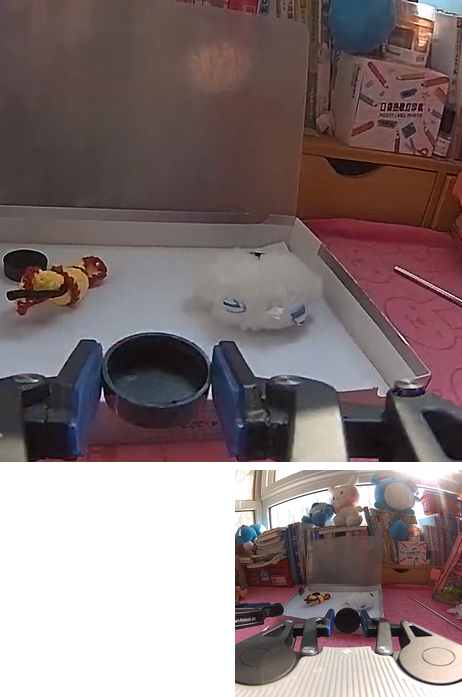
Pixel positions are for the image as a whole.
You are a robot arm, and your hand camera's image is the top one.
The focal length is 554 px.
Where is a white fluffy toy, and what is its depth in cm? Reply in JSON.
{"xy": [259, 292], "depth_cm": 37.0}
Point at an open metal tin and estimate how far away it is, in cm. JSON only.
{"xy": [362, 312], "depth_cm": 38.3}
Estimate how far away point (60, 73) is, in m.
0.453
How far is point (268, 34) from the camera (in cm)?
48.0
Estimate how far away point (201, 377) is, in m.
0.158
